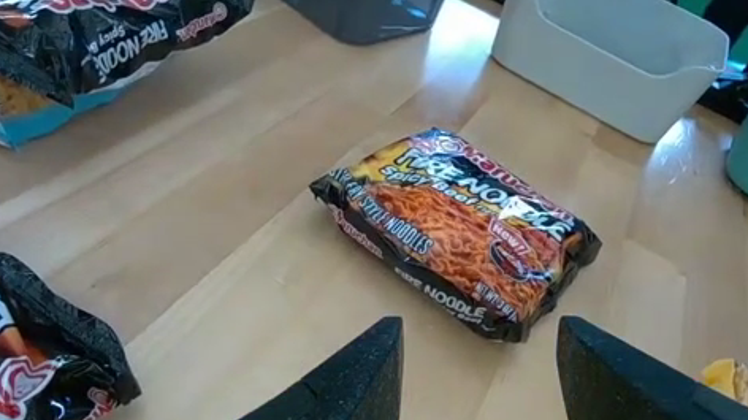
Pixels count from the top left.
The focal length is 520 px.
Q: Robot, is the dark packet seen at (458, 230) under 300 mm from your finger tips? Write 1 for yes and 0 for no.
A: 1
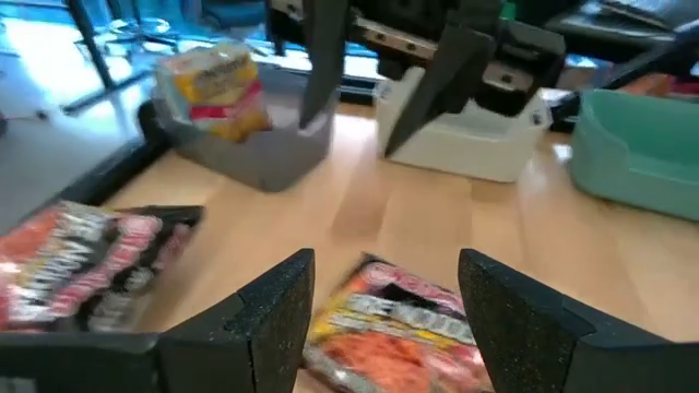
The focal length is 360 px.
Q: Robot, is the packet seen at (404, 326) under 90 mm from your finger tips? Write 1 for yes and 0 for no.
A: 0
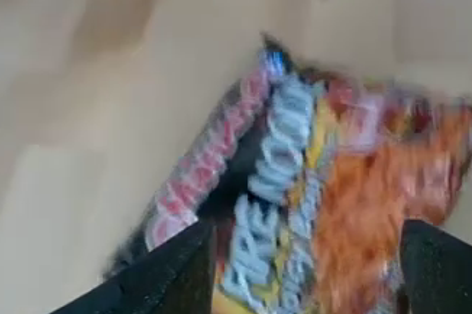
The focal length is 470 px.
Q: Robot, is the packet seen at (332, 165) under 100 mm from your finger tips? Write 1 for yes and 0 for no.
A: 1
